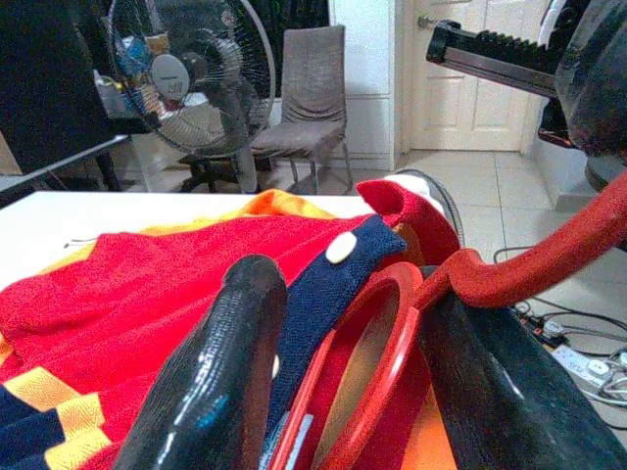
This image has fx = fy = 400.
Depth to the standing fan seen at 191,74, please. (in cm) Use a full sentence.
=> Looking through the camera, the standing fan seen at 191,74 is about 88.0 centimeters away.
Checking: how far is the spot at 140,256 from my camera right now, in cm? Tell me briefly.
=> The depth of the spot at 140,256 is 33.4 centimeters.
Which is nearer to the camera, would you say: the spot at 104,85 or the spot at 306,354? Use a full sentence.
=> Of the spot at 306,354 and the spot at 104,85, the one nearer the lens is the spot at 306,354.
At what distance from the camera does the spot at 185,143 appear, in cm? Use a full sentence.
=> The spot at 185,143 has a depth from the camera of 103.4 centimeters.
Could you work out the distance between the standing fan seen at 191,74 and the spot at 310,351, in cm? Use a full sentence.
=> The straight-line distance between the standing fan seen at 191,74 and the spot at 310,351 is 88.1 centimeters.
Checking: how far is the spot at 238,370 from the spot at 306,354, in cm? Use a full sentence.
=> The spot at 238,370 and the spot at 306,354 sit about 8.6 centimeters from each other.
